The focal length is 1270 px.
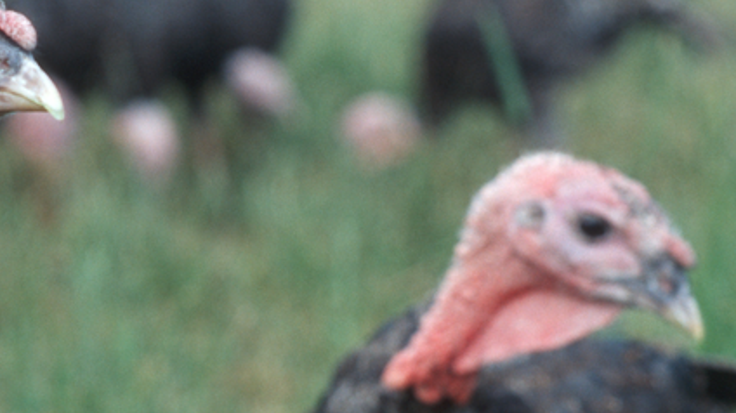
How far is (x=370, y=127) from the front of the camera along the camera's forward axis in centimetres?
530

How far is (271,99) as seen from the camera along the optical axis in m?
5.41

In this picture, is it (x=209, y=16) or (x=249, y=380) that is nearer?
(x=249, y=380)

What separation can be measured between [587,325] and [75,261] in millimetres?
2209

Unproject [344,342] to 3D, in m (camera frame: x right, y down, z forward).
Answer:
(-0.06, 0.36, 3.38)

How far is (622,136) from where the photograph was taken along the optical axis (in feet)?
18.2

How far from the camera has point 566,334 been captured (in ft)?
6.73

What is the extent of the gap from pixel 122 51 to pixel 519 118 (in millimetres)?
1664

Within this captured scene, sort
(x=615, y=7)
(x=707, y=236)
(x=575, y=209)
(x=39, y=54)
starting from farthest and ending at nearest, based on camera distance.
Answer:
(x=615, y=7) → (x=707, y=236) → (x=575, y=209) → (x=39, y=54)

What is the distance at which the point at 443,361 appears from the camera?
6.42ft

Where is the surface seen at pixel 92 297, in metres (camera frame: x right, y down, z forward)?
(-0.76, 0.25, 3.45)

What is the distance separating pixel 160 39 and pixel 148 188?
96 centimetres

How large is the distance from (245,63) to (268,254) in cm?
150

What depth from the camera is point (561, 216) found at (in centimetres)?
203

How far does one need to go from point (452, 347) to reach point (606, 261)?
28 cm

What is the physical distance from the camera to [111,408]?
9.86ft

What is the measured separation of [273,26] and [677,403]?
384 cm

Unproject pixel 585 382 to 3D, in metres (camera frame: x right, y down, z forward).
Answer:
(0.38, 0.31, 2.28)

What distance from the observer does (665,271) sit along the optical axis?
6.74ft

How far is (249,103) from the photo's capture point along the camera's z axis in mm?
5472

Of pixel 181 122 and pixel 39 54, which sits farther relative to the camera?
pixel 181 122

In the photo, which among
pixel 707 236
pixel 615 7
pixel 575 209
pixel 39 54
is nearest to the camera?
pixel 39 54

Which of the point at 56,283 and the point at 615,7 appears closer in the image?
the point at 56,283
